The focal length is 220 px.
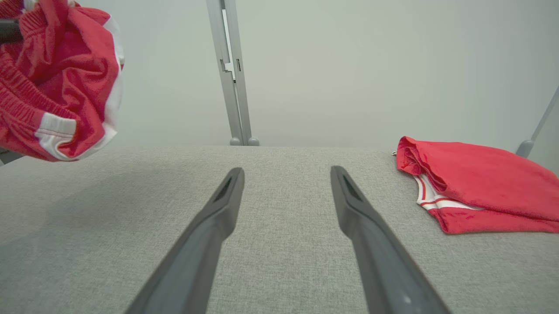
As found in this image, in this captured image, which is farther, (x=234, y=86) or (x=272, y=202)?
(x=234, y=86)

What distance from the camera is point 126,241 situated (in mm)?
237

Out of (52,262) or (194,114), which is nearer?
(52,262)

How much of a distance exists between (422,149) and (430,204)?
0.101 metres

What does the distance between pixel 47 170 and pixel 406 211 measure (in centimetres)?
61.4

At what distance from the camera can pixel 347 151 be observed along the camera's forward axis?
40.6 centimetres

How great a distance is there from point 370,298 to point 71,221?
1.178 ft

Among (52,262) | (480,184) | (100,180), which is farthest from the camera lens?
(100,180)

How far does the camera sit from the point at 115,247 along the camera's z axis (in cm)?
23.1

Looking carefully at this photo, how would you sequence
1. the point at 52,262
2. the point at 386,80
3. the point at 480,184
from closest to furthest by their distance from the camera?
the point at 52,262 < the point at 480,184 < the point at 386,80

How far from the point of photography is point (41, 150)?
0.565ft

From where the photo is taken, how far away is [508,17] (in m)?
0.514

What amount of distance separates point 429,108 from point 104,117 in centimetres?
78.4

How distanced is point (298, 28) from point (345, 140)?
1.244 ft

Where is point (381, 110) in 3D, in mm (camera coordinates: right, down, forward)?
(322, -144, 679)

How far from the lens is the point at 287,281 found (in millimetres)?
194

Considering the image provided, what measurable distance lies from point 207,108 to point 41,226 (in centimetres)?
55.3

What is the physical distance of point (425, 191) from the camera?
0.282 metres

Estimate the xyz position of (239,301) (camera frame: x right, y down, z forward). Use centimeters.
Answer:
(-3.3, 12.3, 18.1)

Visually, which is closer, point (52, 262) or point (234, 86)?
point (52, 262)

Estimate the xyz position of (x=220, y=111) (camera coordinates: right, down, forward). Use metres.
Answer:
(-0.203, -0.154, 0.748)

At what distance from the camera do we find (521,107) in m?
0.616

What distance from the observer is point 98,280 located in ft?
0.655
